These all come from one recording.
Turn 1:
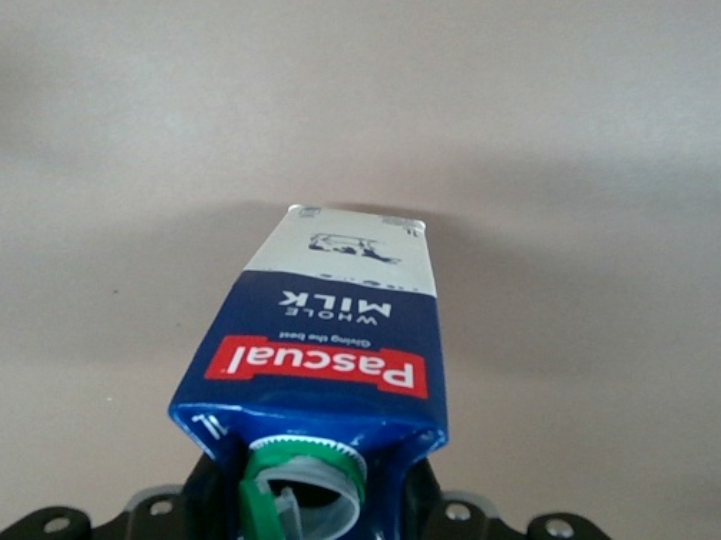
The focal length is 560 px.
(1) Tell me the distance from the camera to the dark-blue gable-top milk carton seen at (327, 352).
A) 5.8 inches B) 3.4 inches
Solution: A) 5.8 inches
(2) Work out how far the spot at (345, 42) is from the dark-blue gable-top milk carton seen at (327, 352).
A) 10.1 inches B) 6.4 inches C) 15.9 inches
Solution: A) 10.1 inches
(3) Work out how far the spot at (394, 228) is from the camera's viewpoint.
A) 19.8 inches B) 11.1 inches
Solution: B) 11.1 inches
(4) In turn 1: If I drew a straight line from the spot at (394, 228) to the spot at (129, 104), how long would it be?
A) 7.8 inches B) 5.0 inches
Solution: A) 7.8 inches
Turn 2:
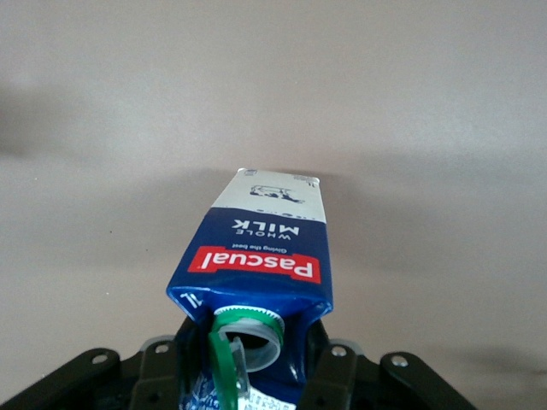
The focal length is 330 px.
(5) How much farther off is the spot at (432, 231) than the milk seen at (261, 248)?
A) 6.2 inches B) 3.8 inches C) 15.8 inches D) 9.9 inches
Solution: D) 9.9 inches
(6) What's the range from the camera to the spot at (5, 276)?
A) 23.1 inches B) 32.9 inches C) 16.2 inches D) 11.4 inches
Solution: C) 16.2 inches
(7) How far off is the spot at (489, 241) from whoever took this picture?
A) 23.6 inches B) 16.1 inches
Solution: B) 16.1 inches
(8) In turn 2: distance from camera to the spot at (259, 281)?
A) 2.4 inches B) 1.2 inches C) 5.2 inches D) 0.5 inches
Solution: C) 5.2 inches
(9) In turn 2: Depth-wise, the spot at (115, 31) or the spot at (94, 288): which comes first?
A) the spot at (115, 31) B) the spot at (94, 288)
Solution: A) the spot at (115, 31)
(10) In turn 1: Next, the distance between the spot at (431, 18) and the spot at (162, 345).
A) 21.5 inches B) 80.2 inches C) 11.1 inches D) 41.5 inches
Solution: C) 11.1 inches
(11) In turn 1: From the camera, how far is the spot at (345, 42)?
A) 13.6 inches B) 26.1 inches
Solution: A) 13.6 inches
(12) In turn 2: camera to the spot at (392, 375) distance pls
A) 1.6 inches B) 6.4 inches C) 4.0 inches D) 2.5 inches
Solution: C) 4.0 inches
